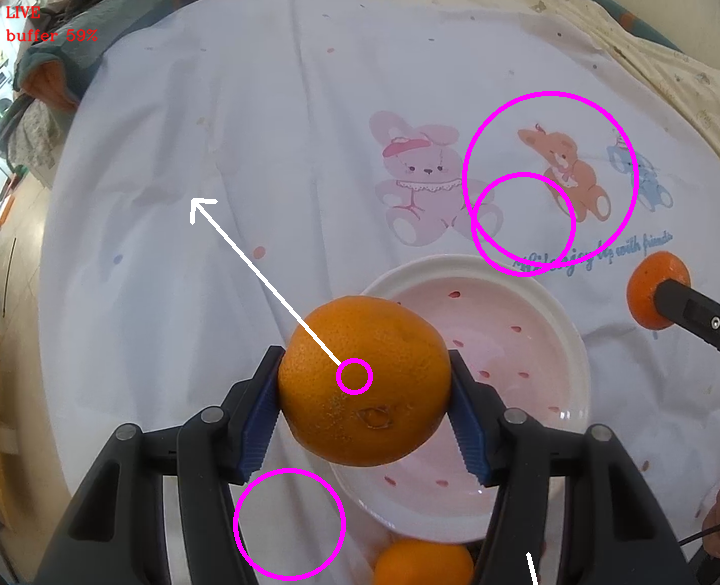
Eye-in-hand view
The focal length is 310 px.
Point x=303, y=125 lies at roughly 10.7 inches from the camera.
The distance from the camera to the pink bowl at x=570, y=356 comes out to 7.7 inches.
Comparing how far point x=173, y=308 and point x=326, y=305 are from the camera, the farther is point x=173, y=308.
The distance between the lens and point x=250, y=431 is 2.9 inches.
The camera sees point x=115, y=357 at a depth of 6.9 inches.
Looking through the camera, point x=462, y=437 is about 3.3 inches away.
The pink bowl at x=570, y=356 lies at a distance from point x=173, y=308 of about 11.8 inches.
